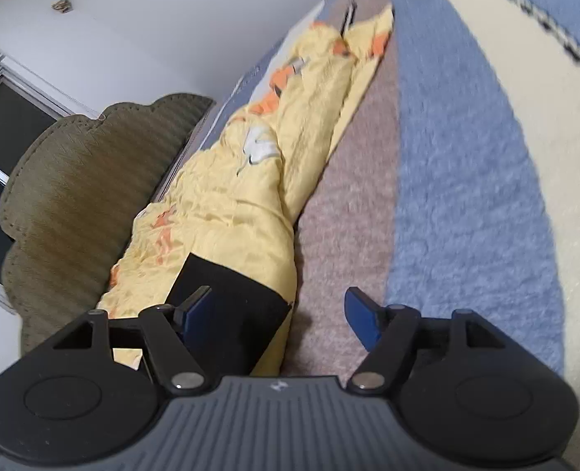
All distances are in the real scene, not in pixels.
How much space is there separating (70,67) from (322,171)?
217.1 centimetres

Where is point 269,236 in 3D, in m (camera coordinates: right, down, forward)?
(-0.017, 0.001, 0.255)

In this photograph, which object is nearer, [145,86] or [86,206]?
[86,206]

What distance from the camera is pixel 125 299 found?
1.797 ft

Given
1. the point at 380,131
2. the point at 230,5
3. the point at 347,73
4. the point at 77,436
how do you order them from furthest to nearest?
1. the point at 230,5
2. the point at 347,73
3. the point at 380,131
4. the point at 77,436

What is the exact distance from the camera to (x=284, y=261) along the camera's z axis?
23.9cm

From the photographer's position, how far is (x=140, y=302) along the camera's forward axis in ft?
1.485

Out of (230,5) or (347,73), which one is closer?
(347,73)

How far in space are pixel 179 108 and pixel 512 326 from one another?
7.266 feet

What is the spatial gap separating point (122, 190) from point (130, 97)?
27.86 inches

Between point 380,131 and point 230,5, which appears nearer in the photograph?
point 380,131

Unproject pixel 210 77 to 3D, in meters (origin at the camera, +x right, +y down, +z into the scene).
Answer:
(-0.569, -1.135, 1.949)

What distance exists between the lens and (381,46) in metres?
0.356

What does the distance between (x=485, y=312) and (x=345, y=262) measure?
0.111m

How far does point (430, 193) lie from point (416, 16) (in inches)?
12.94

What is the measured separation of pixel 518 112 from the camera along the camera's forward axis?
14.1 cm

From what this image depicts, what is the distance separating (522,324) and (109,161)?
1.877 m

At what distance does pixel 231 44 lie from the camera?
5.491 feet

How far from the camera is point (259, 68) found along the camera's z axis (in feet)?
3.726

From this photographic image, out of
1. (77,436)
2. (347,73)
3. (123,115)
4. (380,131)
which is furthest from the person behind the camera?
(123,115)

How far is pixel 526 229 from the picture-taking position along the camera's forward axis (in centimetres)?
11.5

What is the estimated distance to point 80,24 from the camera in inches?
59.18

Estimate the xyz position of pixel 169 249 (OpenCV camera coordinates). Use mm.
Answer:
(-199, 24, 481)
